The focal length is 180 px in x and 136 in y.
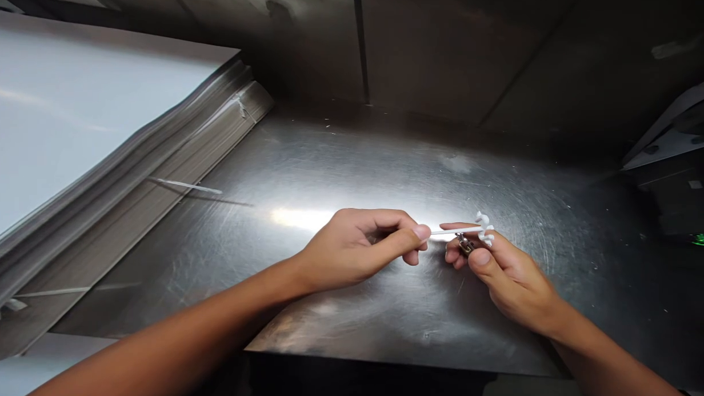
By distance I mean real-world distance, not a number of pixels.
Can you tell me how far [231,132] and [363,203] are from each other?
0.261 metres

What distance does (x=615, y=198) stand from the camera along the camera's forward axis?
229 millimetres

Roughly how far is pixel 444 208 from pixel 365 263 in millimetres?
194

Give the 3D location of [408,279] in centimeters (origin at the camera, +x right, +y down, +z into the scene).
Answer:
(7.3, 14.3, 23.2)

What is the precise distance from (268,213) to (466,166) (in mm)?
345

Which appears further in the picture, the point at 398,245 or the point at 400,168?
the point at 400,168

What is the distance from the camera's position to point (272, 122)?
40.3 cm

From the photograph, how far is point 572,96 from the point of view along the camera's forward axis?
27.7 cm

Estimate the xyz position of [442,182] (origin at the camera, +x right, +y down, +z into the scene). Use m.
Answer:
(0.157, -0.038, 0.292)

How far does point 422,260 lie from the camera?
0.241m

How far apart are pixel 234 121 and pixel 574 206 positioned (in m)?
0.624

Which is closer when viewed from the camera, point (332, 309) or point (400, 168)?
point (332, 309)

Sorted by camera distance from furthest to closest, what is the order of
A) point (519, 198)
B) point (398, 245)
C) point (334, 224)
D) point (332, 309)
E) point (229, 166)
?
point (229, 166) → point (519, 198) → point (332, 309) → point (334, 224) → point (398, 245)

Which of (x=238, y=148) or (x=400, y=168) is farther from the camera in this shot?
(x=238, y=148)

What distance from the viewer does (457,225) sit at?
18.1cm

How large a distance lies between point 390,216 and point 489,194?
0.240 metres

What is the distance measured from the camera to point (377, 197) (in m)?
0.294

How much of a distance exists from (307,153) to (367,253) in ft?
0.917

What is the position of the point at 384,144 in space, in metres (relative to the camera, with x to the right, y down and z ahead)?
(0.063, -0.137, 0.347)

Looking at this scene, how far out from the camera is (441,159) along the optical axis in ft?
1.036

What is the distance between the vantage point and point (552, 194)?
0.253 metres

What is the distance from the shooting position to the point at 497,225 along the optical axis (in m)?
0.243

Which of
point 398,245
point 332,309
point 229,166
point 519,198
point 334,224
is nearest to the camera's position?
point 398,245
